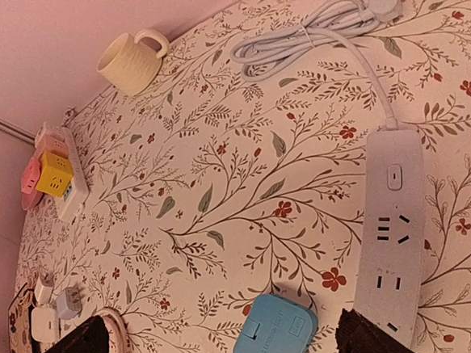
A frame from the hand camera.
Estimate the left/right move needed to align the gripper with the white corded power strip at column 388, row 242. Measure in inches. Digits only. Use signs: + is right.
+4.3
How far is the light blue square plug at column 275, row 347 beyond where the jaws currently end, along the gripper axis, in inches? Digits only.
2.1
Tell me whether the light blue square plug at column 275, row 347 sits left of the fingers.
nope
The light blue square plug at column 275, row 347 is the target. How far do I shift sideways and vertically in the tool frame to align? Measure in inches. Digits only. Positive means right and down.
+1.6, +3.8
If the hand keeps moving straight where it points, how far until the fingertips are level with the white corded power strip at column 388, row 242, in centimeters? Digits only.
6.3
